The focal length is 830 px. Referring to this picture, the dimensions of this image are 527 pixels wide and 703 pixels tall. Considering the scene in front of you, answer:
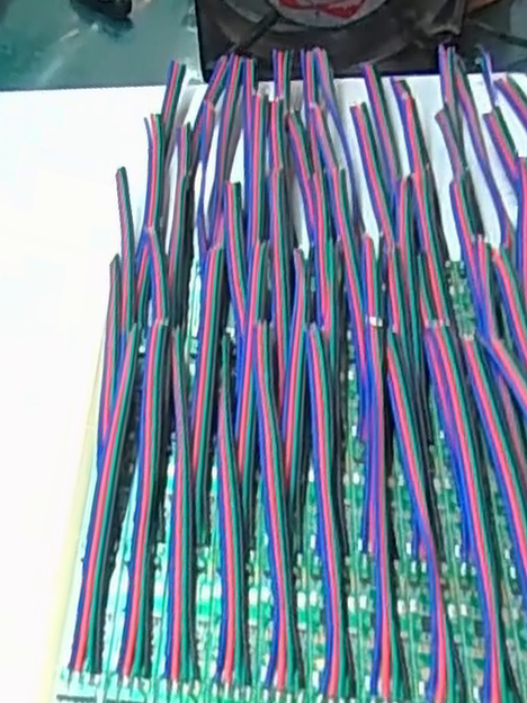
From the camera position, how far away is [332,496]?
23.9cm

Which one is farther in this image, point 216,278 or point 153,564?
point 216,278

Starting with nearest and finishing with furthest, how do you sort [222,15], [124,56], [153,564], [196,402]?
[153,564] < [196,402] < [222,15] < [124,56]

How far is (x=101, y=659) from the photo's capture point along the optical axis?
21.5 centimetres

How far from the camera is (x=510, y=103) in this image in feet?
1.08

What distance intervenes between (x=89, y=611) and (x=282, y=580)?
0.164 ft

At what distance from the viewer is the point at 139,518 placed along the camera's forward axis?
0.23m

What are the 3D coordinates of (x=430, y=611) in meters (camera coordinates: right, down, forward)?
(0.040, 0.062, 0.223)

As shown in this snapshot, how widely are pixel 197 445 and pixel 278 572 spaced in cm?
4.2

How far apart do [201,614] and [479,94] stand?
23.0cm

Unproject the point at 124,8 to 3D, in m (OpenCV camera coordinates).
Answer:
(-0.073, -0.181, 0.416)

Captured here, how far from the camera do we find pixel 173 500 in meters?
0.24

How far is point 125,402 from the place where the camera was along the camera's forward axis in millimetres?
252

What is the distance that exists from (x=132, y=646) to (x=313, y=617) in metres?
0.04

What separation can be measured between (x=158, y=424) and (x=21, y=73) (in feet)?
0.79

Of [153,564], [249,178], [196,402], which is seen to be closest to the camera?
[153,564]

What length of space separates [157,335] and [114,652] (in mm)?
89

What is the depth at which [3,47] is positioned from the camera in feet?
1.35

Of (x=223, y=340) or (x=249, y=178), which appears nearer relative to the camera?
(x=223, y=340)

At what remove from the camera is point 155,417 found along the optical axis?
25.2 cm

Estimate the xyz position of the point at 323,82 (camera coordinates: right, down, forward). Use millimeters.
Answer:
(23, -104, 316)

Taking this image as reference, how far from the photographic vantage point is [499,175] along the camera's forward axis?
0.31 metres

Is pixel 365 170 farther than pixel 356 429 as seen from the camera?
Yes
